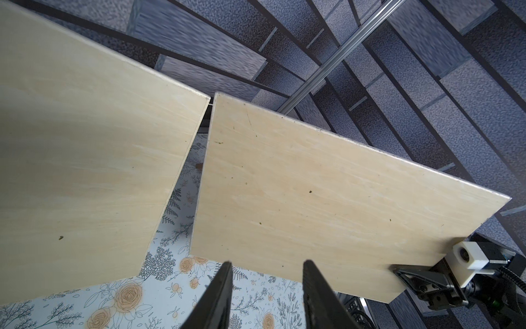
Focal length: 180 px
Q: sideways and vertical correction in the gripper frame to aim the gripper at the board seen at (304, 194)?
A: Move the gripper 2.2 inches right and 2.8 inches down.
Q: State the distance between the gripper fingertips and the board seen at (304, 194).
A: Around 7.2 inches to the board seen at (304, 194).
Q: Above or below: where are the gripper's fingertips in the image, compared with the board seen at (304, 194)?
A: The gripper's fingertips appear below the board seen at (304, 194) in the image.
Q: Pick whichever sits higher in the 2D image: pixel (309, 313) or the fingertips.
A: In the 2D image, the fingertips appear higher than pixel (309, 313).
